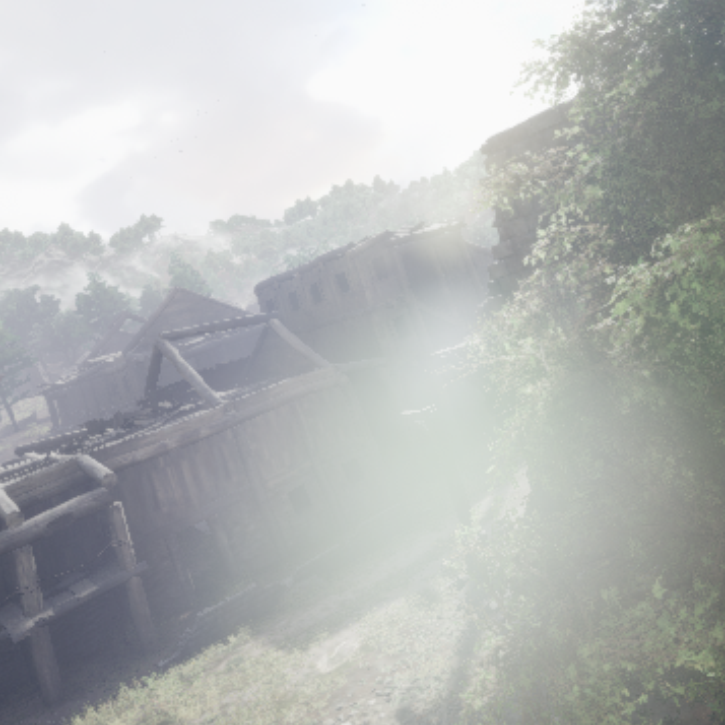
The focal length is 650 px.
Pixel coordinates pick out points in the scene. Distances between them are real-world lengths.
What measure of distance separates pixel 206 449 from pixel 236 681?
8645 mm

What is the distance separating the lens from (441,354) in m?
18.5

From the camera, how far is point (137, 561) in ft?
73.0

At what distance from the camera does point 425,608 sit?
1712 centimetres

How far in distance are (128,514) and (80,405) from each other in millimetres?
29839

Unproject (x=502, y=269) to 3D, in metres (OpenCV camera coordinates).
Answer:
(3.49, -2.33, 15.58)

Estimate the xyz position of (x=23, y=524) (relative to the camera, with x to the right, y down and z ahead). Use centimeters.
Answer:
(-856, 400, 1888)

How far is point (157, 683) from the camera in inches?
692

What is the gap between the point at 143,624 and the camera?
65.6 ft

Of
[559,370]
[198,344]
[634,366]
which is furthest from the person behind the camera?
[198,344]

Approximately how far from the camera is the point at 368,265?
28726 millimetres

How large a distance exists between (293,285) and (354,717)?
867 inches

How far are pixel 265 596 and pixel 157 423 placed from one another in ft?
24.8

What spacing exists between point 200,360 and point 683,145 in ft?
129

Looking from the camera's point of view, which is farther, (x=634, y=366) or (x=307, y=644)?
(x=307, y=644)

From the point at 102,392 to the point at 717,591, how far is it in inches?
1765

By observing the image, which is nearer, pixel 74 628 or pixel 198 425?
pixel 74 628

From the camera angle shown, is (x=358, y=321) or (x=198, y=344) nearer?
(x=358, y=321)

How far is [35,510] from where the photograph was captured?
21.0m

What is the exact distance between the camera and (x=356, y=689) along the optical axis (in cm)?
1480

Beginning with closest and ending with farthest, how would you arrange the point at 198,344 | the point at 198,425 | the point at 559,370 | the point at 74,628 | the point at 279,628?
the point at 559,370 < the point at 279,628 < the point at 74,628 < the point at 198,425 < the point at 198,344

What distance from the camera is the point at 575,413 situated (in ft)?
20.7

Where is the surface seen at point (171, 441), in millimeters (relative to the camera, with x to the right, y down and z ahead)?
(-6123, 2436, 23099)
